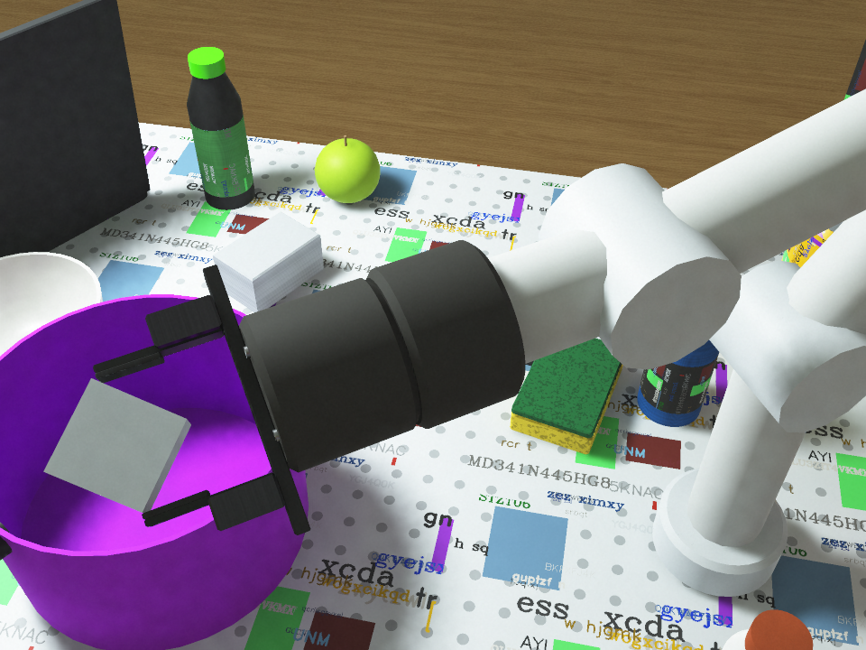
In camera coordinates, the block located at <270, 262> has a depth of 774 mm.
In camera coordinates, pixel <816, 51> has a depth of 2380 mm.
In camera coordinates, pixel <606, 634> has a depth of 592 mm.
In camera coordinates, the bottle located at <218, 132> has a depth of 827 mm.
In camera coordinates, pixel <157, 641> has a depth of 573 mm.
